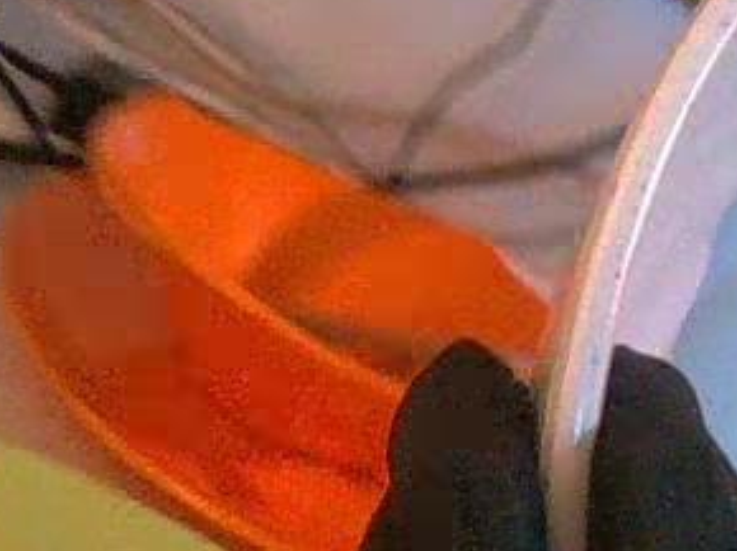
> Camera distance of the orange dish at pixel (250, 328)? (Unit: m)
0.280m
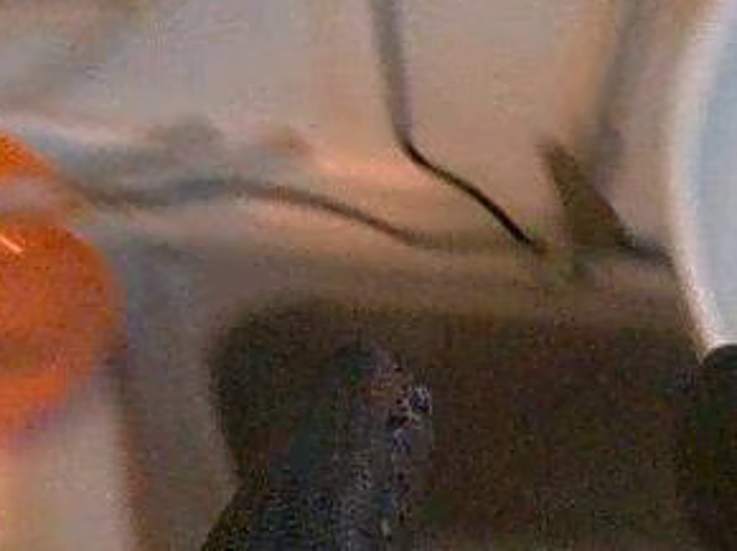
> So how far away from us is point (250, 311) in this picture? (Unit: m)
0.479m
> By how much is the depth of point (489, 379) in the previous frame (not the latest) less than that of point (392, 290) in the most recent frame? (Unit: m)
0.453m
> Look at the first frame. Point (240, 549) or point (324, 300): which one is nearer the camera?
point (240, 549)
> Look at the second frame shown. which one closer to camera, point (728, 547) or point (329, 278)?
point (728, 547)
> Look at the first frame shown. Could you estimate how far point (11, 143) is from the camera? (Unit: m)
0.420m
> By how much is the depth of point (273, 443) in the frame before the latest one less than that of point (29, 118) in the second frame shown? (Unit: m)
0.222m
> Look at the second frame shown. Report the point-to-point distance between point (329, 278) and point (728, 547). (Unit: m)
0.446m
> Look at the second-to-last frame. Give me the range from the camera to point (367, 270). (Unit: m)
0.430m
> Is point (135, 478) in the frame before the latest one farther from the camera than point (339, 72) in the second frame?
nope
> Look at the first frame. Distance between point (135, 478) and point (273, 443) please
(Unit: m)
0.049m
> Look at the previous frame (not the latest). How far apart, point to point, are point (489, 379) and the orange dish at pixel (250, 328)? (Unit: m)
0.201m
